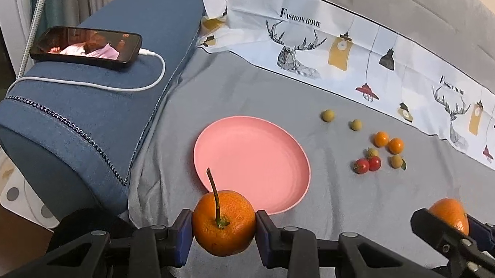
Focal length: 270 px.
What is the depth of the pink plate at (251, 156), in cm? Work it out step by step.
Real size: about 20.2 cm
Edge pixels: (197, 139), (308, 185)
Size in the image = sqrt((308 - 197)^2 + (185 - 139)^2) = 120 px
Depth = focal length * real size / size in the image = 270 * 20.2 / 120 = 45.5 cm
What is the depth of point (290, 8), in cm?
68.7
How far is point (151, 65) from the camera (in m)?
0.383
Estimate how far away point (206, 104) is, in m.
0.527
